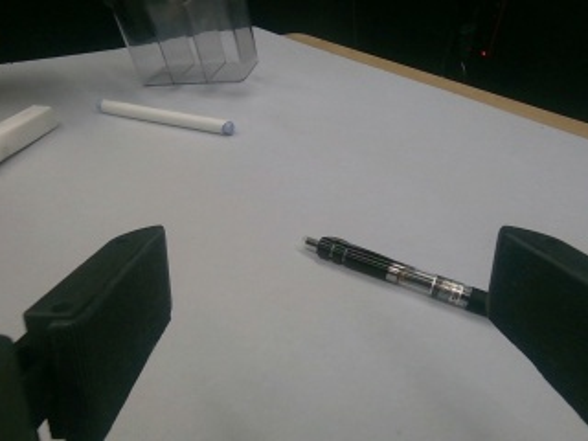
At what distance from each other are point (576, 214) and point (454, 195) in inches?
3.23

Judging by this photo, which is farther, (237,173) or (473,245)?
(237,173)

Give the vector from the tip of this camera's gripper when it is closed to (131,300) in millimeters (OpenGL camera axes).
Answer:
(-37, -9, 39)

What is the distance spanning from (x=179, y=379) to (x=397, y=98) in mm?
383

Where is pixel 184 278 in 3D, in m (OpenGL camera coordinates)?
(-0.061, -0.032, -0.220)

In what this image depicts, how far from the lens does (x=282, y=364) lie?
0.18 meters

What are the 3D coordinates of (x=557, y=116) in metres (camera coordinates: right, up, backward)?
(0.311, 0.123, -0.474)

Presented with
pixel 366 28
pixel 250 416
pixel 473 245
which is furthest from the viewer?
pixel 366 28

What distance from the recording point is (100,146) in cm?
33.9

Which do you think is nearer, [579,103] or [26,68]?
[26,68]

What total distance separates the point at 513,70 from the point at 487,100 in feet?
5.92

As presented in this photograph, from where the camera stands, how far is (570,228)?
0.877 ft

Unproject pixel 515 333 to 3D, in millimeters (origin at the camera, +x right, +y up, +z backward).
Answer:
(50, -26, -91)

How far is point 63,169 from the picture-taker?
1.006 feet

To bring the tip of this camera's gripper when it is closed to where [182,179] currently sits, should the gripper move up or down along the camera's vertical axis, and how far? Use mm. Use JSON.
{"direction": "up", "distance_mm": 38}

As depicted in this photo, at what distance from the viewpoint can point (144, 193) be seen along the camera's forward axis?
283mm

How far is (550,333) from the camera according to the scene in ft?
0.26

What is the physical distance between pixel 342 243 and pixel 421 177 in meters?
0.12

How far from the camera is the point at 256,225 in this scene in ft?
0.85

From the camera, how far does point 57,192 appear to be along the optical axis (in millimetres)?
283

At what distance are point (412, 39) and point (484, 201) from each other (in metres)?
1.76

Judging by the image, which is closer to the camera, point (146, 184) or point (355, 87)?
point (146, 184)

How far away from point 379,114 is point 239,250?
0.24 m

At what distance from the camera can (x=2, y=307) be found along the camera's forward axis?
19.9 cm

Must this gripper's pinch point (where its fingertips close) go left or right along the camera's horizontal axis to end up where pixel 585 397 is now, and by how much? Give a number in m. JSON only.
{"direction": "right", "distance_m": 0.046}

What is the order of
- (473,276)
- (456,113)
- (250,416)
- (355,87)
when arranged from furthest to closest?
1. (355,87)
2. (456,113)
3. (473,276)
4. (250,416)

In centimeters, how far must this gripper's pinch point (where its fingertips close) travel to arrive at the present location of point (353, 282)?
11.6
